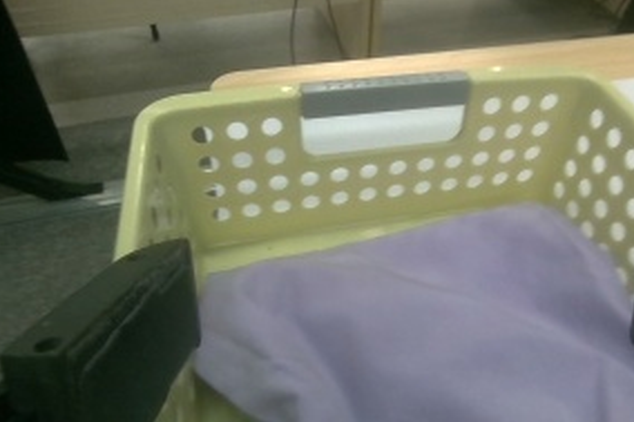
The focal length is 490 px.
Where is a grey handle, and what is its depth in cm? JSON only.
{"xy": [420, 90], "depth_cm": 21.9}
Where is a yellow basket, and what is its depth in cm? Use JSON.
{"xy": [235, 186], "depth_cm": 23.1}
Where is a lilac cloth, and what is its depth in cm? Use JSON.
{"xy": [434, 369], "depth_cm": 17.9}
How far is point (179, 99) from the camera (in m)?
0.201
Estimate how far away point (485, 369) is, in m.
0.180
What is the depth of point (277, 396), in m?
0.164
